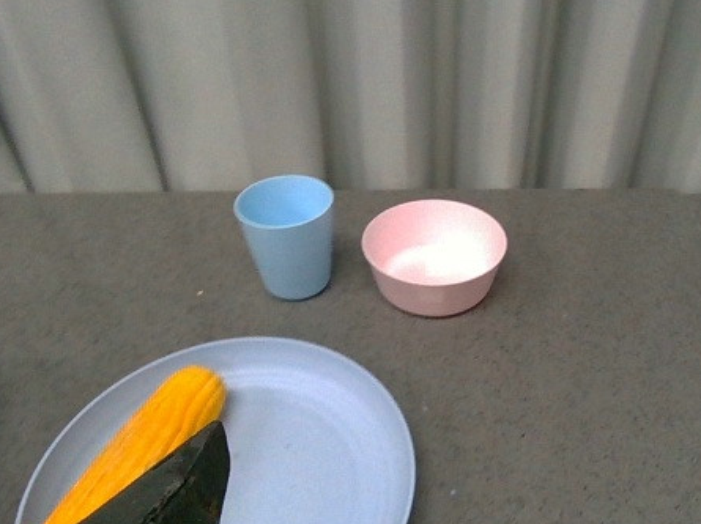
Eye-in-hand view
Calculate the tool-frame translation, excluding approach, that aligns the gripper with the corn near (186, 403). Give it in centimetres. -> Left by 15.7 cm / down by 18.4 cm
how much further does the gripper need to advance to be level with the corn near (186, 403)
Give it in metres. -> 0.229 m
